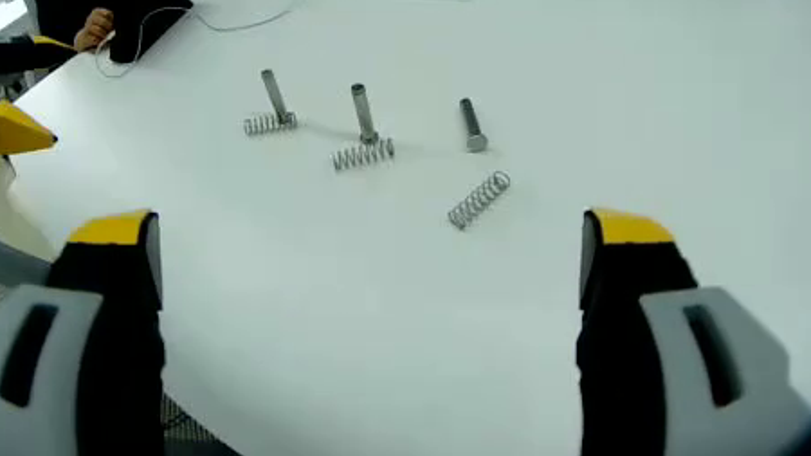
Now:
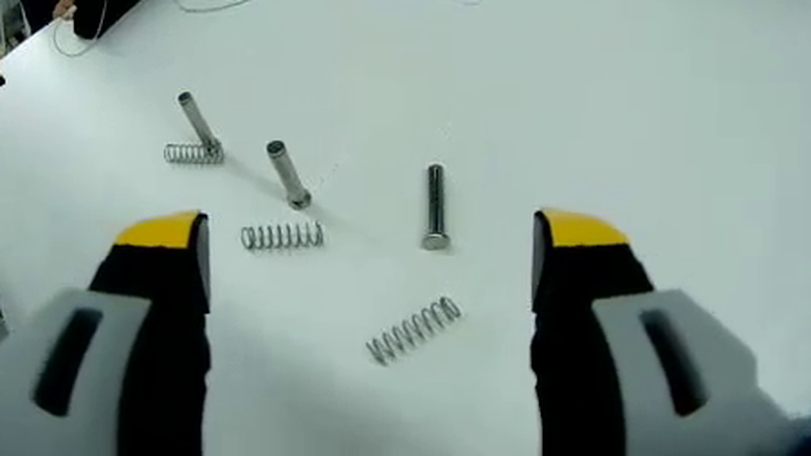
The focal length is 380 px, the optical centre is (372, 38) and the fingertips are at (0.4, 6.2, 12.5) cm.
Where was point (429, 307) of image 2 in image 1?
[487, 180]
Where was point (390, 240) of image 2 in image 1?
[441, 150]
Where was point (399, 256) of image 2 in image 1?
[450, 158]
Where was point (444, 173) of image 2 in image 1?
[472, 103]
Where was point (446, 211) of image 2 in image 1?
[478, 127]
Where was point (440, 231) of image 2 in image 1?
[479, 134]
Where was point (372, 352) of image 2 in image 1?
[452, 221]
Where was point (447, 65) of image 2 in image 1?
[458, 42]
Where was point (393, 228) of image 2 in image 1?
[441, 143]
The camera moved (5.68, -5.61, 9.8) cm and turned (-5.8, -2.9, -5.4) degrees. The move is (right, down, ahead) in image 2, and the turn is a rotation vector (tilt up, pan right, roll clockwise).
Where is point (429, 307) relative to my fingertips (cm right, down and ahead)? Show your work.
In image 1: (487, 180)
Lens distortion: too large to triangulate
Depth by eye ≈ 16.9 cm
Right of the camera ≈ 3.1 cm
Down from the camera ≈ 14.8 cm
Offset = (right, down, depth) - fingertips = (3.1, 14.8, 16.9) - (0.4, 6.2, 12.5) = (2.7, 8.6, 4.4) cm
Between the fingers? no
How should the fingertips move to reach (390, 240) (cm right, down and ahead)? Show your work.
In image 1: (441, 150)
Lens distortion: too large to triangulate
Depth by eye ≈ 21.0 cm
Right of the camera ≈ 1.1 cm
Down from the camera ≈ 12.4 cm
Offset = (right, down, depth) - fingertips = (1.1, 12.4, 21.0) - (0.4, 6.2, 12.5) = (0.7, 6.2, 8.5) cm
Between the fingers? no
